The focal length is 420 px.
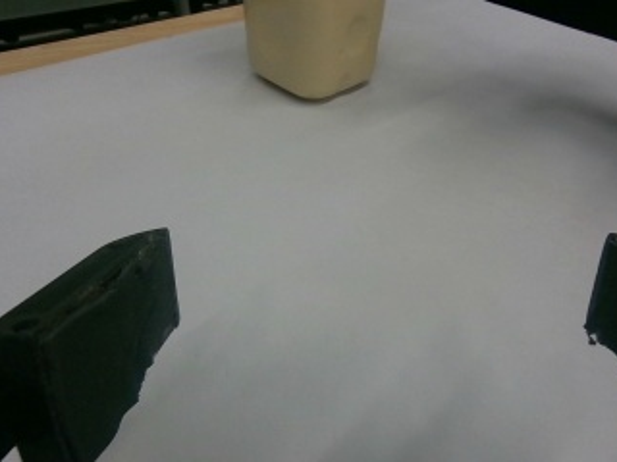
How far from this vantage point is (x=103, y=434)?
0.221ft

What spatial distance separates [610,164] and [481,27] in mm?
261

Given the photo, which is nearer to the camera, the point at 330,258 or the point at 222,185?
the point at 330,258

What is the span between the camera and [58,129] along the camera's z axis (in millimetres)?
280

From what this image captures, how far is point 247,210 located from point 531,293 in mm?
151

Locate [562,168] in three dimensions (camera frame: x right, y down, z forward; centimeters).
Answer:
(17.2, -4.3, 27.0)

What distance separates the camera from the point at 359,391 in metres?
0.159

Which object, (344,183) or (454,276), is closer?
(454,276)

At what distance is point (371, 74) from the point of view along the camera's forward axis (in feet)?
1.103

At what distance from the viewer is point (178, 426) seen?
150 millimetres

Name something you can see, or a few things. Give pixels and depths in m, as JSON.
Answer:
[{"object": "cup", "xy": [313, 43], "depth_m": 0.283}]

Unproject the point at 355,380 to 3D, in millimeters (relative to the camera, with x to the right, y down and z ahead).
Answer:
(19, 59, 163)

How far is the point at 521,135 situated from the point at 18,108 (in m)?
0.352

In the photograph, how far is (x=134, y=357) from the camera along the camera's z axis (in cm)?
7.6

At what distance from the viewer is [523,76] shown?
1.223 feet

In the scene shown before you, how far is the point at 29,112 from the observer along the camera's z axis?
29.3 centimetres

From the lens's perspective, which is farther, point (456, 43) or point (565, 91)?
point (456, 43)

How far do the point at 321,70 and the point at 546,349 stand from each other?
0.746ft
